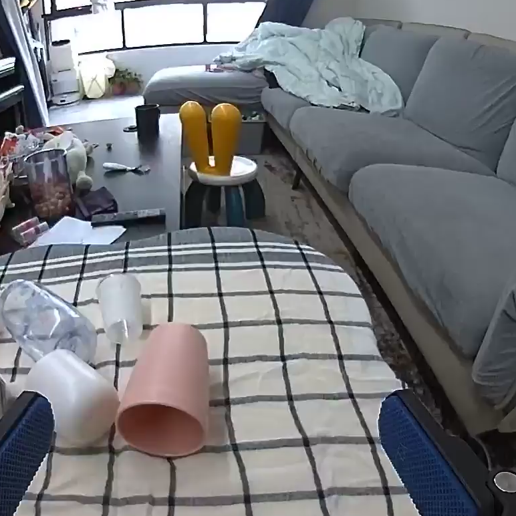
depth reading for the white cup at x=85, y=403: 30.9 centimeters
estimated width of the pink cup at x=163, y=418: 6.6 centimeters
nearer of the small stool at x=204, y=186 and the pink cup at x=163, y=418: the pink cup
